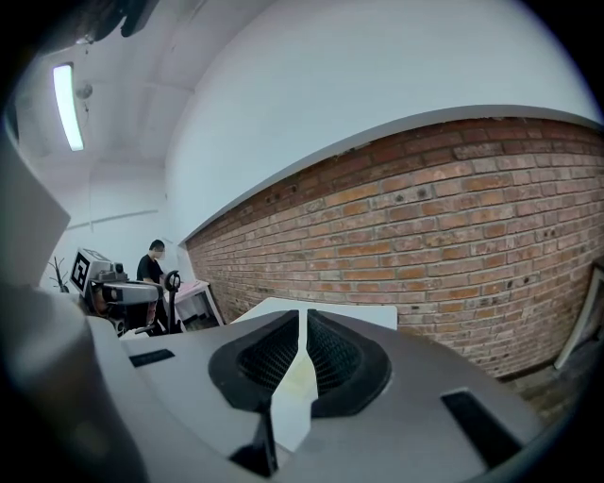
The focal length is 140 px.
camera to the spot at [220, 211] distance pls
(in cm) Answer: I'd estimate 95.7 cm.
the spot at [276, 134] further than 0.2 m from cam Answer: yes
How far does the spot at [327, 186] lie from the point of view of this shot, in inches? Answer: About 24.2 in.
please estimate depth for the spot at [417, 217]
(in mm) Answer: Depth: 446 mm.
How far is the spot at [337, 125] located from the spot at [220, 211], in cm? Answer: Just about 92.6 cm.
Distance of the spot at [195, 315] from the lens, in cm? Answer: Its depth is about 216.2 cm.
